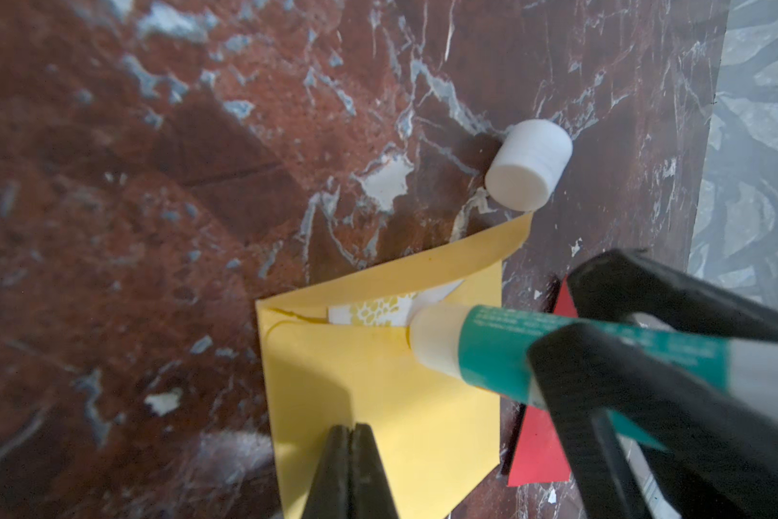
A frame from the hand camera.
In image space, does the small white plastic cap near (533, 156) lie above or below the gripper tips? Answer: The small white plastic cap near (533, 156) appears above the gripper tips in the picture.
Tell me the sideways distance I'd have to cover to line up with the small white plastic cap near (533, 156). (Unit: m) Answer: 0.064 m right, roughly.
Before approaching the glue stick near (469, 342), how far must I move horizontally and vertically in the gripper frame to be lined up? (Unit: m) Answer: Go 0.034 m right and 0.027 m up.
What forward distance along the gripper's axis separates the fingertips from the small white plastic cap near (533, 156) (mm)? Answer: Estimated 54 mm.
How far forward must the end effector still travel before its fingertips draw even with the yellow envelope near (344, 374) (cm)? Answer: That'd be 0.8 cm.
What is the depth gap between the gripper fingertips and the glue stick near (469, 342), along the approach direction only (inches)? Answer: Still 0.4 in.
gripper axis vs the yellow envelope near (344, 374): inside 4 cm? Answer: yep
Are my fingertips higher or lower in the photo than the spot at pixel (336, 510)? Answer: The fingertips are higher in the photo.
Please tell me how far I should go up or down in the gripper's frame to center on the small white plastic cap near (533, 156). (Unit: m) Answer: Move 0.067 m up.
